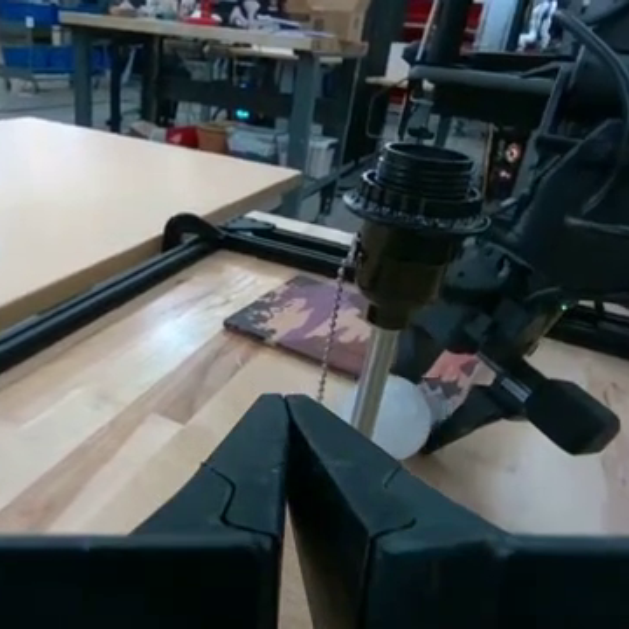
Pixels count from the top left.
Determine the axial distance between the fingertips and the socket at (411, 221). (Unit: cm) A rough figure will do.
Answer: 10 cm.
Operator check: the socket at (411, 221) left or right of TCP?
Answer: Right.
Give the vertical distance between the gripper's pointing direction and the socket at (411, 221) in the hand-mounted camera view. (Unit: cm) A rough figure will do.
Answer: Up 2 cm.
